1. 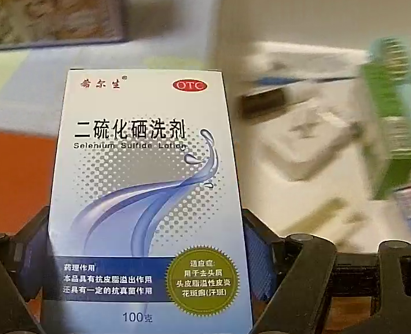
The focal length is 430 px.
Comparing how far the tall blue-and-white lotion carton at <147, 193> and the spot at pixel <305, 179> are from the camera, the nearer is the tall blue-and-white lotion carton at <147, 193>.
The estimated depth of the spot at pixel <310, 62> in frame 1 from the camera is 459 mm.
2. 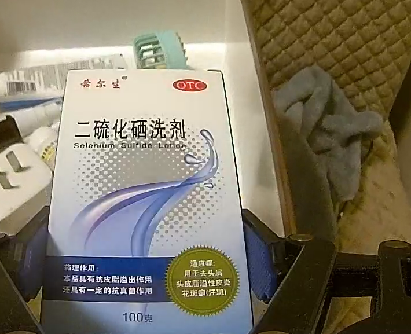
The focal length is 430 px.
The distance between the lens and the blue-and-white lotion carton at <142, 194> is 124 mm.
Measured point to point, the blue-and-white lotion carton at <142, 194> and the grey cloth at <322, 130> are 549 mm apart.
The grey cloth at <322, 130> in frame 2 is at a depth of 634 mm.
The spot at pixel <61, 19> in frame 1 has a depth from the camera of 459 mm.
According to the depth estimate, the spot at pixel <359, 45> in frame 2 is 646 mm from the camera.
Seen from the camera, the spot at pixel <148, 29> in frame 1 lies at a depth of 514 mm.
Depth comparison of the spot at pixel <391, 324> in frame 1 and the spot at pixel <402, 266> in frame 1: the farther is the spot at pixel <402, 266> in frame 1.
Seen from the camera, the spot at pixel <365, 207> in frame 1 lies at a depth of 351 mm.
